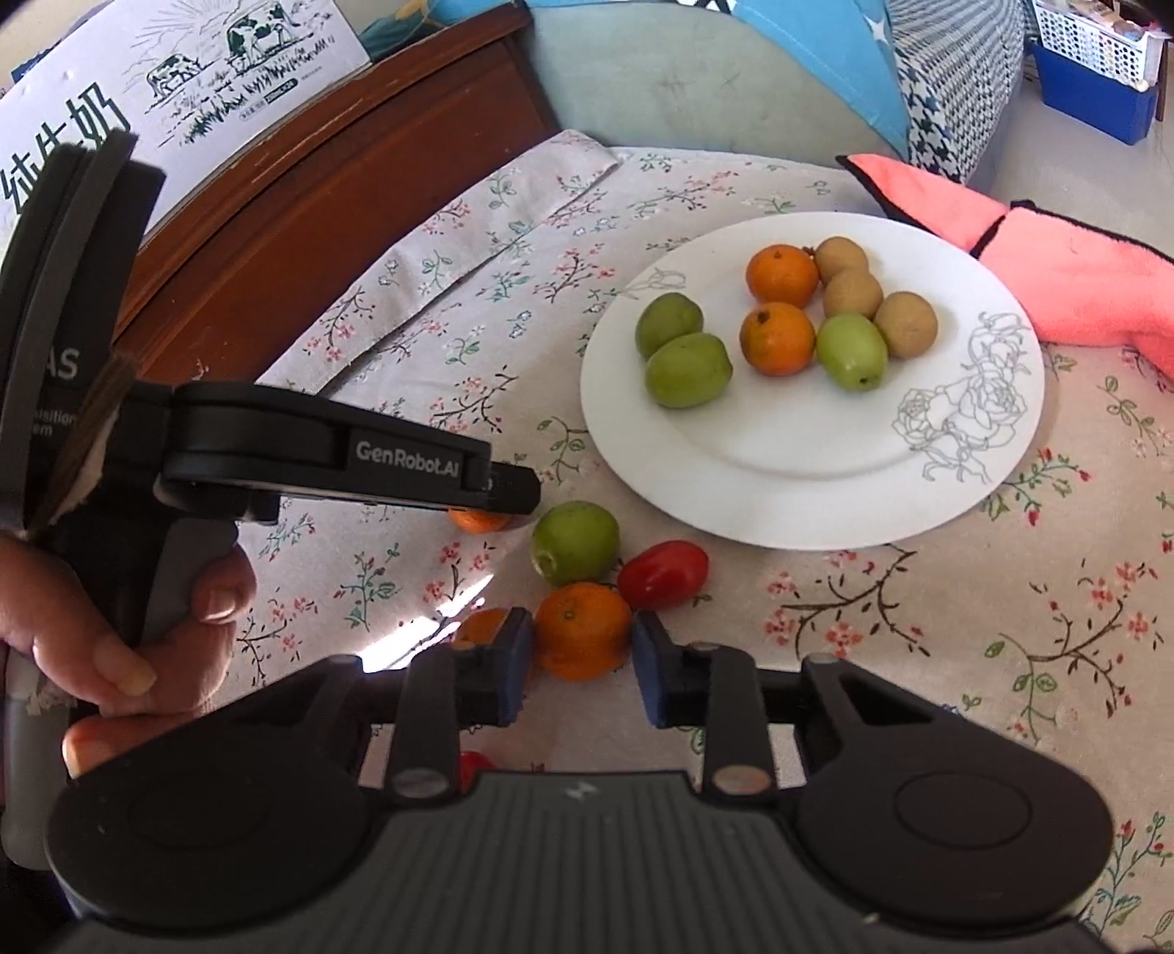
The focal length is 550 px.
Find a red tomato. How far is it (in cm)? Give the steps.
Position in the image: (662, 574)
Endpoints: (650, 547), (679, 604)
Size in pixels = √((679 - 650)² + (604 - 547)²) = 64 px
Actual size ≈ 2.1 cm
Distance = focal length · actual size / size in pixels = 550 · 2.1 / 64 = 18.0 cm
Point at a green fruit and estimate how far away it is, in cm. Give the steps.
Position in the image: (574, 541)
Endpoints: (529, 548), (620, 537)
Size in pixels = √((620 - 529)² + (548 - 537)²) = 92 px
Actual size ≈ 3.2 cm
Distance = focal length · actual size / size in pixels = 550 · 3.2 / 92 = 19.1 cm
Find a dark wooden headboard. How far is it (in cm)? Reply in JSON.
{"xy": [309, 221], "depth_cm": 32.6}
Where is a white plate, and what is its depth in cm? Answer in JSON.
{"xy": [734, 485], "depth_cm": 18.7}
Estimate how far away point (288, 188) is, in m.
0.302
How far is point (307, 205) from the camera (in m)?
0.319
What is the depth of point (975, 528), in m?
0.152
